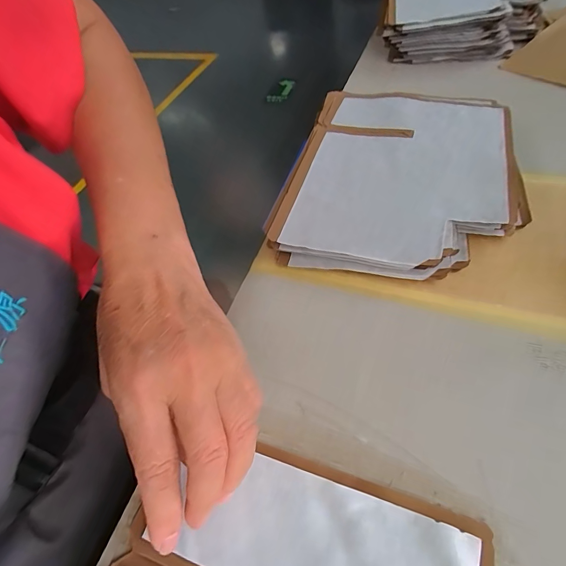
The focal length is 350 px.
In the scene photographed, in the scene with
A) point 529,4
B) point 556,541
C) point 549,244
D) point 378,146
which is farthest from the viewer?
point 529,4

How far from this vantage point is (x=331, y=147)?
1.227 ft

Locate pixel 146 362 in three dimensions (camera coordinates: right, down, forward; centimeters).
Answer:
(-6.5, 3.8, 17.4)

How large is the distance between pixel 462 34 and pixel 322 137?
0.261 m

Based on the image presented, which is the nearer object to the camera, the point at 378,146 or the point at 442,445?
the point at 442,445

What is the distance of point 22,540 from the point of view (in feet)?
0.661

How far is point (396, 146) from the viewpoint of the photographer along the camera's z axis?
35.4 centimetres

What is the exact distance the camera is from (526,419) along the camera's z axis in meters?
0.211

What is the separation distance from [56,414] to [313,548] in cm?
17.5

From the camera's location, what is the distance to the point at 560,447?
0.655ft

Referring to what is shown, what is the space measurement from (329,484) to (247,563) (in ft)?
0.194

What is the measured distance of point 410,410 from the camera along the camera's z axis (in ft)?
0.743

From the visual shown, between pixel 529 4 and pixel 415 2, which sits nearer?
pixel 529 4

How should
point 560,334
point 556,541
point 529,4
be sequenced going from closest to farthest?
point 556,541 < point 560,334 < point 529,4

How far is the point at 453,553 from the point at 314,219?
244 millimetres

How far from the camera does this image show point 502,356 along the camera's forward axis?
23.4cm

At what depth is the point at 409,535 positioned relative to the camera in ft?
0.611

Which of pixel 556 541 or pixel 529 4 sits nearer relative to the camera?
pixel 556 541

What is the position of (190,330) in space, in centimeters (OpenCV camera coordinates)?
(-4.9, 2.5, 18.9)

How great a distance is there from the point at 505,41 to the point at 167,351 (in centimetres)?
57.2

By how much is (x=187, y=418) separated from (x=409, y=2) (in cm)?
73.3

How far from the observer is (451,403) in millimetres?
223

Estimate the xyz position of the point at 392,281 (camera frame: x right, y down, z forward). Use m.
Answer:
(0.089, -0.001, 0.284)
